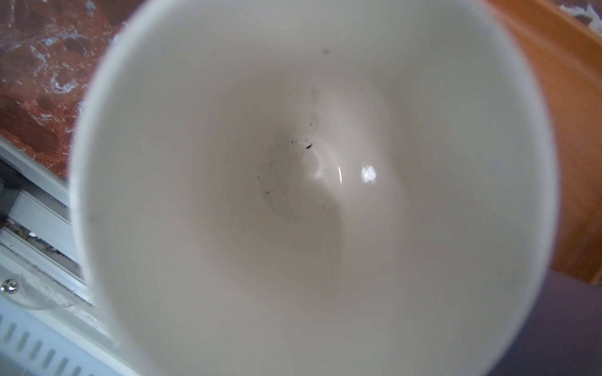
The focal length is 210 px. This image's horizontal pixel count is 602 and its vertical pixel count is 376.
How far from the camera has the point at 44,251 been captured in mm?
154

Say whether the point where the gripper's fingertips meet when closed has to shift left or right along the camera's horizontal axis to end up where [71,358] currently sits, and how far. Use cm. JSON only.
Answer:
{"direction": "left", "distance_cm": 16.2}

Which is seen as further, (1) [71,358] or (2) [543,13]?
(1) [71,358]

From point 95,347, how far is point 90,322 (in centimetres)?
1.8

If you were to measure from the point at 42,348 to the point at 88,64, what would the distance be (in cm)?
19.5

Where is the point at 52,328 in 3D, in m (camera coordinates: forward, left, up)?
(0.154, 0.175, -0.095)

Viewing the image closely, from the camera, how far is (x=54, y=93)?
14.3cm

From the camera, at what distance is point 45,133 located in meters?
0.145

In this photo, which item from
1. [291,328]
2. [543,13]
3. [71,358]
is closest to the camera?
[291,328]

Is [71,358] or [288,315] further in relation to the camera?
[71,358]

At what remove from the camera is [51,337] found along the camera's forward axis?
0.509ft

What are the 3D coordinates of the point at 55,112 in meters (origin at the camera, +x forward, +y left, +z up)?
(0.144, 0.161, 0.049)

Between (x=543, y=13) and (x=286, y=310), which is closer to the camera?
(x=286, y=310)

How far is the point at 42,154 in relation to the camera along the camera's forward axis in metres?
0.147

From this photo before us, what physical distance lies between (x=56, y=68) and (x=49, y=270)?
0.132m

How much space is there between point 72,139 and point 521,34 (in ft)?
0.967

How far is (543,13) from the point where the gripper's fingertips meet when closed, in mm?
205

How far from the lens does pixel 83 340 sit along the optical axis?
15.5cm

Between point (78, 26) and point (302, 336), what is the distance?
215 millimetres

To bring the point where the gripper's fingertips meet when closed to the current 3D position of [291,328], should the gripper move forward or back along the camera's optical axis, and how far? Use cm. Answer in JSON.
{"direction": "back", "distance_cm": 4.5}

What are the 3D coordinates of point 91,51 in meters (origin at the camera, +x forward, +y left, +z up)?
(0.140, 0.132, 0.085)

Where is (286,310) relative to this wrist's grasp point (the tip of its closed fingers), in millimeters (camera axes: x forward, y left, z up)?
(-42, 1, 23)

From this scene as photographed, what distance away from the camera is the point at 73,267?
15.4 cm

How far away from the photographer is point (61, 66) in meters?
0.141

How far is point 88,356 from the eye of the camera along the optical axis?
0.156 meters

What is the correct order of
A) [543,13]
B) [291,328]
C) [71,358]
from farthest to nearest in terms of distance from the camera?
[71,358]
[543,13]
[291,328]
